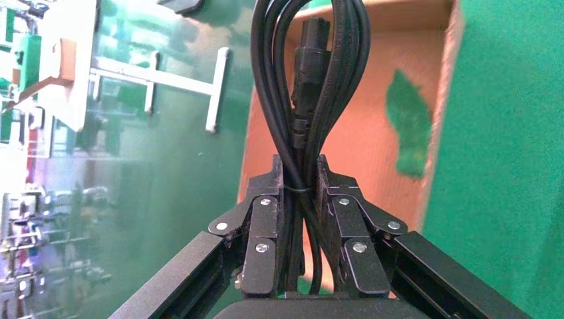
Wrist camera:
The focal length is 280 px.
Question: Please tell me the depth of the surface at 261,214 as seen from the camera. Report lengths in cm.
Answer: 11 cm.

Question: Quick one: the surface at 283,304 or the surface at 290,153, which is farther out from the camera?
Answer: The surface at 290,153.

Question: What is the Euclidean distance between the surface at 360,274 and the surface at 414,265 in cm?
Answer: 3 cm.

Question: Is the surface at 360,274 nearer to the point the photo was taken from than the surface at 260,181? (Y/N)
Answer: Y.

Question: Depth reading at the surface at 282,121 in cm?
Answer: 14 cm.

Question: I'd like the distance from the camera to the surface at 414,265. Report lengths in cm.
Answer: 9 cm.

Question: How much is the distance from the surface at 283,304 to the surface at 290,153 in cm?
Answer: 8 cm.

